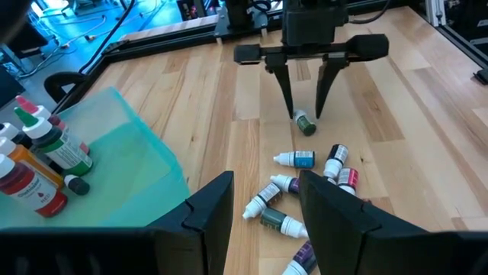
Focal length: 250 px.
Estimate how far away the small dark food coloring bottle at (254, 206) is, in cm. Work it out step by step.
Actual size ≈ 4.7 cm
Endpoints: (243, 216), (277, 188)
Size in the image = sqrt((277 - 243)^2 + (216 - 188)^2) = 44 px
Distance from the camera = focal length * actual size / size in the image = 250 * 4.7 / 44 = 26.7 cm
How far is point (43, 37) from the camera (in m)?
3.20
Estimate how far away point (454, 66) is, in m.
0.36
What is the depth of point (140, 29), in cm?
316.0
